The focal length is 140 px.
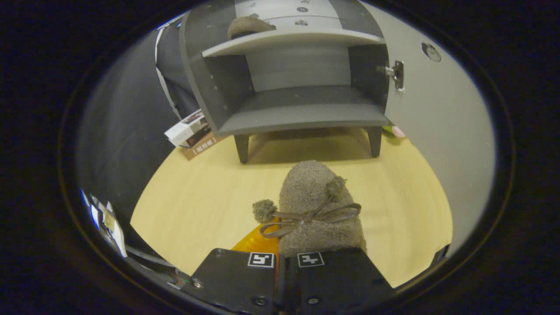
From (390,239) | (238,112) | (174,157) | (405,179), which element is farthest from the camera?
(174,157)

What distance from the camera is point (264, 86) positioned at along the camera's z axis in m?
0.445

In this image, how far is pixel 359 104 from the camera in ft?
0.868

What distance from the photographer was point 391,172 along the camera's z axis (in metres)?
0.259

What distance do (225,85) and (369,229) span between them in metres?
0.455

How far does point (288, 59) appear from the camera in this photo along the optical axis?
356 millimetres

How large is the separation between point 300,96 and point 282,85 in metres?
0.148

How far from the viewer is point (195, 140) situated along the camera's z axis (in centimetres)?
43.9

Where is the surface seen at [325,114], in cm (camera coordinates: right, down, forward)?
(7.8, -10.5, 25.0)

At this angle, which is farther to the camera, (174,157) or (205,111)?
(174,157)

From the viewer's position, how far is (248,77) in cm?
39.1

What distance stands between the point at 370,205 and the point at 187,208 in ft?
1.329

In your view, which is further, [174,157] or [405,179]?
[174,157]

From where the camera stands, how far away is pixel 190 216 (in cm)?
26.0

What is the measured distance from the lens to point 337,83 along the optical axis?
0.406 m

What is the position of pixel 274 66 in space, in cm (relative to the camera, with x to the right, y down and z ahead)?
(-3.4, -38.0, 38.1)

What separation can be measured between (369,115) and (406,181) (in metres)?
0.186

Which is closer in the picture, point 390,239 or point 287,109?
point 390,239

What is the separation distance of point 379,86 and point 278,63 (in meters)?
0.337

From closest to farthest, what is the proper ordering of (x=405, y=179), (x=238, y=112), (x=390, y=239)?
(x=390, y=239)
(x=405, y=179)
(x=238, y=112)

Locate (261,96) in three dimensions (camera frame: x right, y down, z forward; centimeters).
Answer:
(-7.0, -24.2, 40.1)

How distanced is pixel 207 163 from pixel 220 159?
1.94 inches

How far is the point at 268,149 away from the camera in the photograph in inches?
15.55
